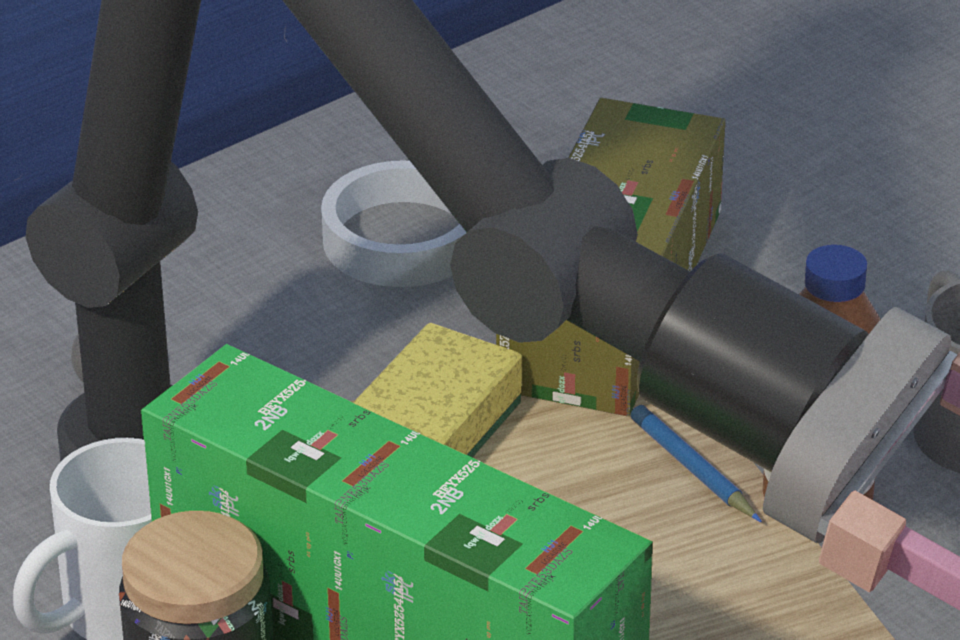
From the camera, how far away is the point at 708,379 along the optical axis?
51.30 inches

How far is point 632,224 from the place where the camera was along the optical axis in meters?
1.369

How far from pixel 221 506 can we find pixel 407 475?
0.095 meters

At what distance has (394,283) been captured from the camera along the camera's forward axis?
68.84 inches

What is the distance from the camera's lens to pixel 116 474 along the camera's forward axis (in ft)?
5.015

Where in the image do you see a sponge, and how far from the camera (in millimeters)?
(448, 388), 1621 millimeters

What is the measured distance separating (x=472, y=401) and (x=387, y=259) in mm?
156

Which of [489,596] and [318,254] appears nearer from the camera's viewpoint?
[489,596]

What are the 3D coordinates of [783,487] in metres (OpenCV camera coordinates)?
(0.126, 0.070, 1.280)

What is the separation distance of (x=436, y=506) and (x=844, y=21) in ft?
2.414

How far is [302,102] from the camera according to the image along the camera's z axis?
2.074m

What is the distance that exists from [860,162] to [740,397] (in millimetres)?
576

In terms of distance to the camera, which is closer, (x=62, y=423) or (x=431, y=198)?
(x=62, y=423)

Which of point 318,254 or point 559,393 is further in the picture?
point 318,254

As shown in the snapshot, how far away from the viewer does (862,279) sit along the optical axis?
151.2cm

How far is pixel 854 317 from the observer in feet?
4.984

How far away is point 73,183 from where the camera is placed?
1502 mm

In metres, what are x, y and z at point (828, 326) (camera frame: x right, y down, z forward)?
(0.147, 0.003, 1.304)
